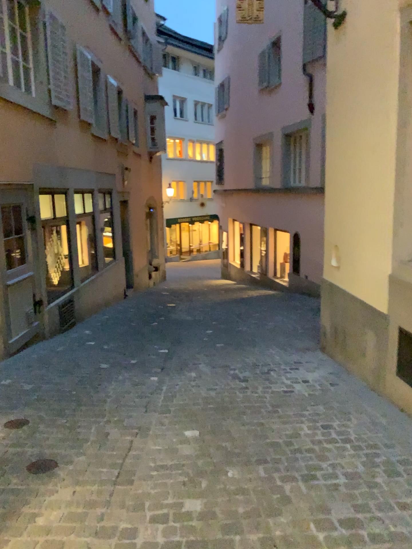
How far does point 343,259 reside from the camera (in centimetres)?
458

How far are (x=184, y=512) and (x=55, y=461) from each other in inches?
39.6

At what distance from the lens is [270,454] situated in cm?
280

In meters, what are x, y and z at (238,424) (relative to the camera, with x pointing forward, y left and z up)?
(3.28, -0.24, -1.13)

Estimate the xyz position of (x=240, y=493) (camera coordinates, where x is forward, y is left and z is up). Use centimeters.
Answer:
(238, -19, -118)

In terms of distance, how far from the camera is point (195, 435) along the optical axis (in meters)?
3.14

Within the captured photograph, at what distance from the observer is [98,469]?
8.87 ft

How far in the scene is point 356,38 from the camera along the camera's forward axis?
399 cm

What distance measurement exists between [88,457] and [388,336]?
2.38 metres

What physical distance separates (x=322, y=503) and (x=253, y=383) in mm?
1917

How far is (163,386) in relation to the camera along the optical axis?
4.22 meters

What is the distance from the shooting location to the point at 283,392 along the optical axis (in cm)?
391

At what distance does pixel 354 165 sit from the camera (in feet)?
13.7

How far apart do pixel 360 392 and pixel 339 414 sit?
554 mm

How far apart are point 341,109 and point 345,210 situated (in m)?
0.99

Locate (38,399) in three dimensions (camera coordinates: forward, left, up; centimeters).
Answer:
(388, 143, -112)

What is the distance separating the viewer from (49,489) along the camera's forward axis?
2.49m
